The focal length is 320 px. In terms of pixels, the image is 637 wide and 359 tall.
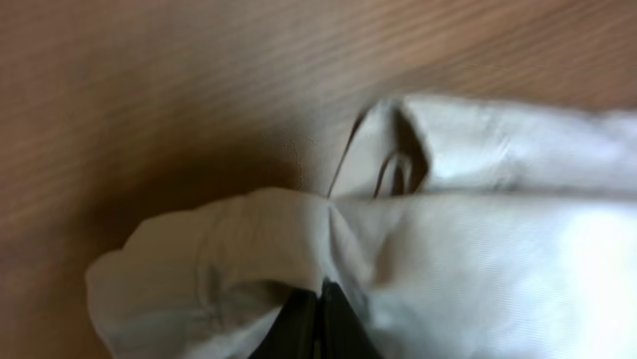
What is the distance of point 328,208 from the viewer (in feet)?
0.399

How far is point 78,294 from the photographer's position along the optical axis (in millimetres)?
107

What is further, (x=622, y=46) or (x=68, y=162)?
(x=622, y=46)

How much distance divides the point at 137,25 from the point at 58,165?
0.052 meters

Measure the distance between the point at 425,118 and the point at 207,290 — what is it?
0.096 meters

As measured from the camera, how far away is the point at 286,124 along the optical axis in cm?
11.2

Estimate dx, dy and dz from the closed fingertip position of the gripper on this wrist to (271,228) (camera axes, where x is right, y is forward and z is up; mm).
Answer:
(-15, 12, 18)

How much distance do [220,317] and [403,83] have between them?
0.103 metres

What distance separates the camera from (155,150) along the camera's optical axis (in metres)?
0.107

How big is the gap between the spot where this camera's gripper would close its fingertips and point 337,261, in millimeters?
26

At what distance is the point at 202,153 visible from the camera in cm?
10.9

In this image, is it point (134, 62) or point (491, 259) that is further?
point (491, 259)

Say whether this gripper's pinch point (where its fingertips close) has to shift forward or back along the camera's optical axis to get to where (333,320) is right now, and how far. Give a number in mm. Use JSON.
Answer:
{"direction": "back", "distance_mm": 27}

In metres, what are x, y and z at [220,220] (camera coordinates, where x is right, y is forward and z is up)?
(-0.033, 0.108, -0.013)

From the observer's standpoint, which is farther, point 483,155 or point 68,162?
point 483,155

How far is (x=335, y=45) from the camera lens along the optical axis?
112 millimetres

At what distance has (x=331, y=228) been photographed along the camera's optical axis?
0.397ft

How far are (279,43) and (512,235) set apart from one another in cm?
11.3

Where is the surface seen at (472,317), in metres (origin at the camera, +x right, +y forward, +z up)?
(0.060, 0.127, -0.054)

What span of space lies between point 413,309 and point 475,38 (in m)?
0.104

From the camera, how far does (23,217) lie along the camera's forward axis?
0.103m

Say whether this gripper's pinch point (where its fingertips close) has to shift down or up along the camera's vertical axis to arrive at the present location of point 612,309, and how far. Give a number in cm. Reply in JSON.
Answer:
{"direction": "down", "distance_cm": 2.1}

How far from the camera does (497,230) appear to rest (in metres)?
0.125

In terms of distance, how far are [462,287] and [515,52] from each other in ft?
0.301

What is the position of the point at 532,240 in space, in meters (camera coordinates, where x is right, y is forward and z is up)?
(0.085, 0.127, -0.024)
